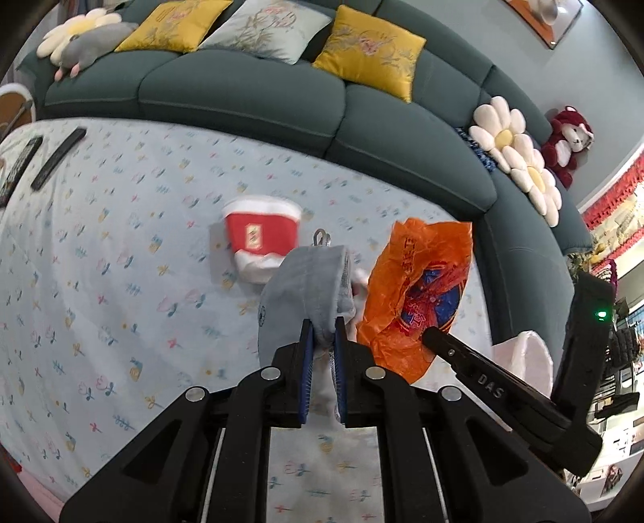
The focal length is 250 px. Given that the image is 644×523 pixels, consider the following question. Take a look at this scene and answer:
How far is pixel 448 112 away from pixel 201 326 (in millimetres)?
1367

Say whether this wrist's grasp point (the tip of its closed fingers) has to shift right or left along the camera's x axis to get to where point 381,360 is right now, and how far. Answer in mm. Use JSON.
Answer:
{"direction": "right", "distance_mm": 52}

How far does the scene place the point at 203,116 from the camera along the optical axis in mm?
601

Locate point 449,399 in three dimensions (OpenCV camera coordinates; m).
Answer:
(0.039, 0.043, 0.061)

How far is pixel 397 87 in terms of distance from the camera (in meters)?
0.812

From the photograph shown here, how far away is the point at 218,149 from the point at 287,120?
0.398 metres

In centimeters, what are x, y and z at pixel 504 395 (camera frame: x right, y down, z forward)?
(9.4, 7.0, 8.8)

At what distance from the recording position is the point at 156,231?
23.6 centimetres

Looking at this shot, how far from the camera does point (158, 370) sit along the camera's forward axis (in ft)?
0.572

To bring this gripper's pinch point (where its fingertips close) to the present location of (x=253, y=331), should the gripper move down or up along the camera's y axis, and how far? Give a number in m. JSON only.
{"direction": "down", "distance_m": 0.034}

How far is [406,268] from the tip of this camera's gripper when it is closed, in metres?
0.114

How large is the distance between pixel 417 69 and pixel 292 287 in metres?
1.279

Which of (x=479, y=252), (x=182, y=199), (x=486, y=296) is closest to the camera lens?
(x=182, y=199)

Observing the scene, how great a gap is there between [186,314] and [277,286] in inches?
5.08

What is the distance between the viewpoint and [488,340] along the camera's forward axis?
0.333 meters

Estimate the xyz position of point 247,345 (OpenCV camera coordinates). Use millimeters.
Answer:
(-72, 81, 220)

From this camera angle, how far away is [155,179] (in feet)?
0.870

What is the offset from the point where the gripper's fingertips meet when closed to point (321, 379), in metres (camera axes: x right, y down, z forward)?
(-0.001, 0.083, 0.097)

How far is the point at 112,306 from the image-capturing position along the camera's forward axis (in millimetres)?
180

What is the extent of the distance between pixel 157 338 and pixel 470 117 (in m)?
1.518

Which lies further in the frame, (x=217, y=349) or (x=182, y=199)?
(x=182, y=199)

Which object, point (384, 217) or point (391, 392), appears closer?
point (391, 392)

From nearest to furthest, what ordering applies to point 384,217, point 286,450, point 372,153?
point 286,450, point 384,217, point 372,153

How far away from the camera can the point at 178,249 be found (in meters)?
0.239

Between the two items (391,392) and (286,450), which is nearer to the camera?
(391,392)

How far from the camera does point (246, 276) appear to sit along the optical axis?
0.235 meters

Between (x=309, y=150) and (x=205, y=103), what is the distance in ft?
1.218
